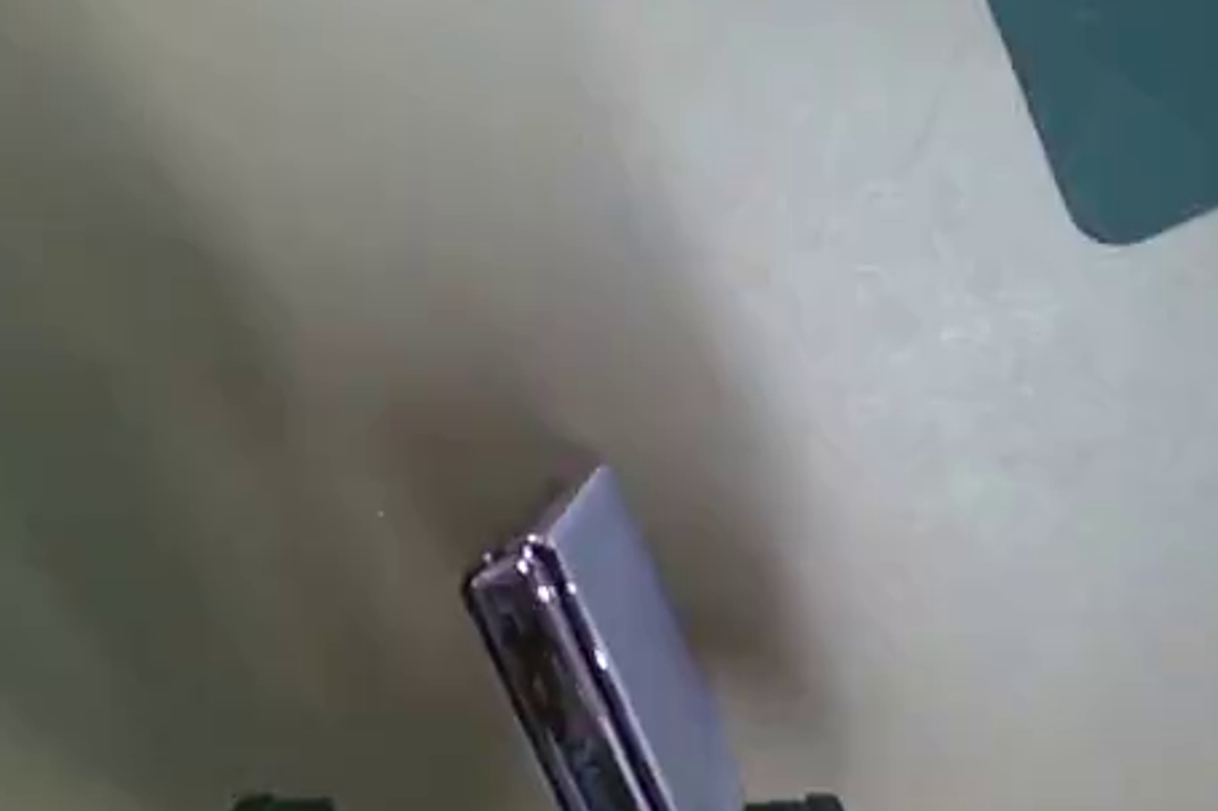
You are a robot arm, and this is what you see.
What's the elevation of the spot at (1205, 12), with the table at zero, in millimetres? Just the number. 0
